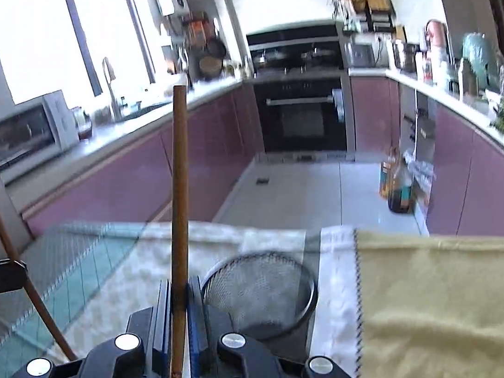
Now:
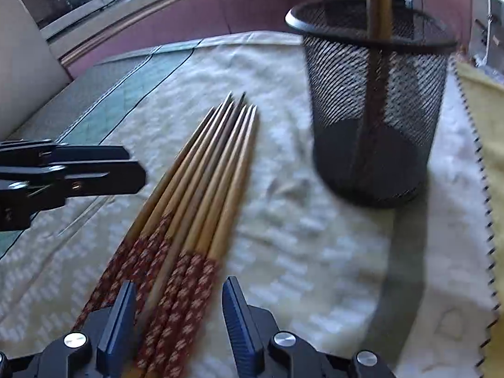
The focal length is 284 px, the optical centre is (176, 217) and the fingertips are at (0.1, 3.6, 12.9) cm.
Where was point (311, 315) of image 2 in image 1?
out of view
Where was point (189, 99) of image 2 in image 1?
[135, 298]
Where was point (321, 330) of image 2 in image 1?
out of view
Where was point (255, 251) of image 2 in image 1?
out of view
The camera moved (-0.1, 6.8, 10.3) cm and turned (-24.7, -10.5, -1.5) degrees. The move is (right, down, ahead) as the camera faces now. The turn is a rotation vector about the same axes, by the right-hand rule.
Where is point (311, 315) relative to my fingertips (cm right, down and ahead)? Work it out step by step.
Same point in image 1: out of view, so can't triangulate
Depth ≈ 11.8 cm
Right of the camera ≈ 6.4 cm
Down from the camera ≈ 4.6 cm
Offset = (right, down, depth) - fingertips = (6.4, 4.6, 11.8) - (0.1, 3.6, 12.9) = (6.3, 1.0, -1.1) cm
Would the fingertips close on that exact spot? no
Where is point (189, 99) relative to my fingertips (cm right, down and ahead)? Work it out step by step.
Same point in image 1: (135, 298)
Lens distortion: too large to triangulate
Depth ≈ 27.9 cm
Right of the camera ≈ 1.4 cm
Down from the camera ≈ -12.4 cm
Offset = (right, down, depth) - fingertips = (1.4, -12.4, 27.9) - (0.1, 3.6, 12.9) = (1.3, -16.0, 15.0) cm
Would the fingertips close on that exact spot? no
